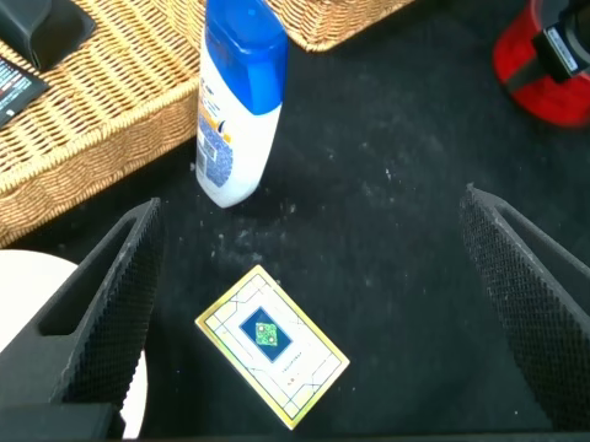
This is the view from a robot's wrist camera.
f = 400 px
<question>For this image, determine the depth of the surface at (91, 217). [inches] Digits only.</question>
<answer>11.6</answer>
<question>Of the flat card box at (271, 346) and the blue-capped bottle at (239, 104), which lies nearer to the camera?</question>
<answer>blue-capped bottle</answer>
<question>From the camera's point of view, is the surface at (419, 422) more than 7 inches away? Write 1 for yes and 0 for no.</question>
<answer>1</answer>
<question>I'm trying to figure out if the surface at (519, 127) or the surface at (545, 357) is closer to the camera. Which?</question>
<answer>surface at (545, 357)</answer>
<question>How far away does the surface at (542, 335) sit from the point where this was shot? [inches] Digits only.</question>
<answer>3.4</answer>
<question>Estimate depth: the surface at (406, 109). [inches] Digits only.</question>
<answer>16.3</answer>
